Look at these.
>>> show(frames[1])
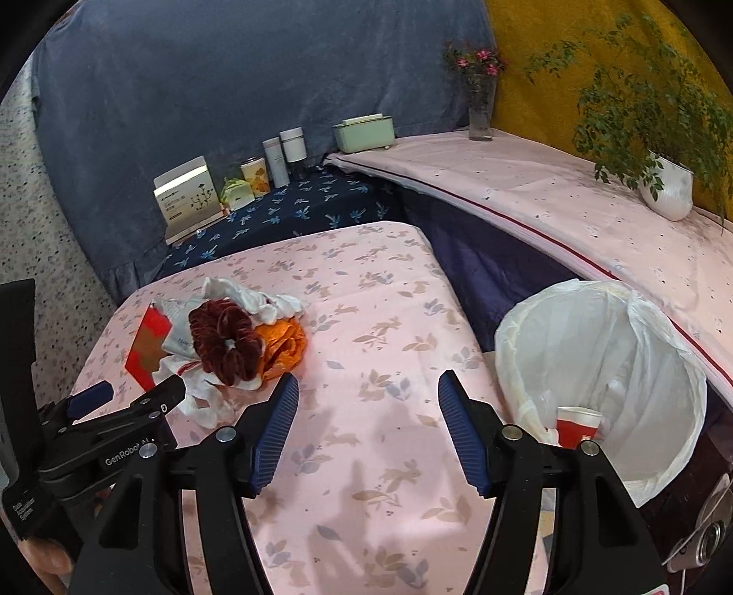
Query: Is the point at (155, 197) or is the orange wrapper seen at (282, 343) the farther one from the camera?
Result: Farther: the point at (155, 197)
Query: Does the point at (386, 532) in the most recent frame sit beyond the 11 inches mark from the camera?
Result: no
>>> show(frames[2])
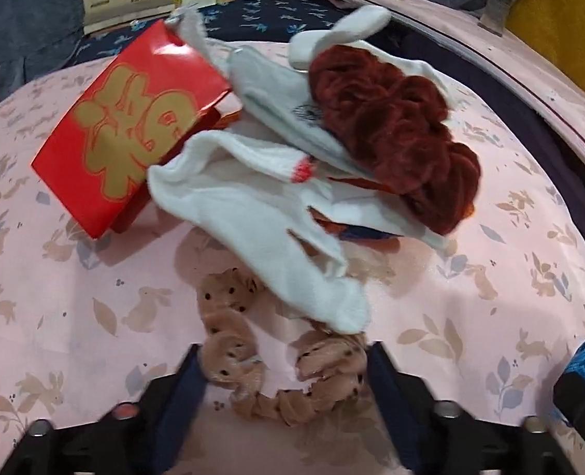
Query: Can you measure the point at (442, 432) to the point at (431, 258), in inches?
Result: About 4.3 inches apart.
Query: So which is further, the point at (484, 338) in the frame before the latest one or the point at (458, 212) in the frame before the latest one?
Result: The point at (484, 338) in the frame before the latest one, by depth.
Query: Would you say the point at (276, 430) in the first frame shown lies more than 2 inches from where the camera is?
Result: yes
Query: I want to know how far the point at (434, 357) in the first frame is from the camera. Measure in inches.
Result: It's about 10.0 inches away.
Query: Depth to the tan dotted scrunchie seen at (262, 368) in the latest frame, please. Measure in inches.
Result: About 4.4 inches.
